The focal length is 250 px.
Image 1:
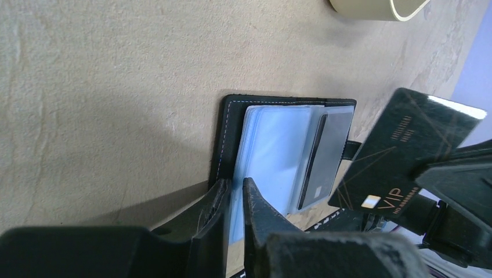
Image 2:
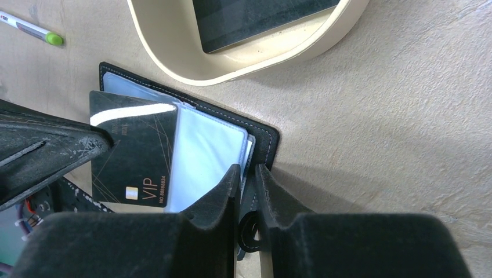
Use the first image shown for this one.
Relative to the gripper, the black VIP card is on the right.
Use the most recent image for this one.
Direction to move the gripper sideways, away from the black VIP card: right.
